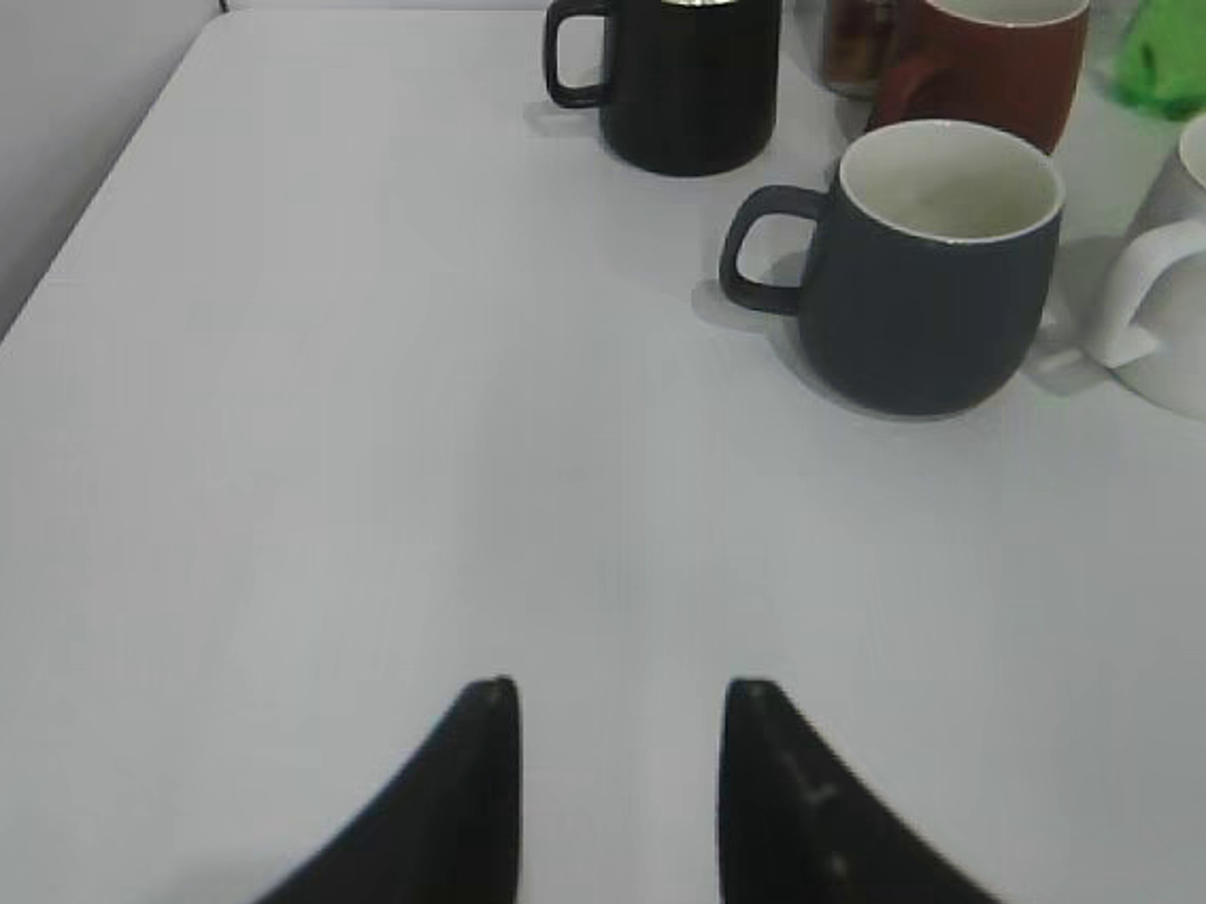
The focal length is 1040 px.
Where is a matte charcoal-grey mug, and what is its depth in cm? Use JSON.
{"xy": [922, 292], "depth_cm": 36.0}
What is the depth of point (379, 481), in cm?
38.4
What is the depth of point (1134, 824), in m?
0.294
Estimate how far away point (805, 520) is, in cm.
36.9
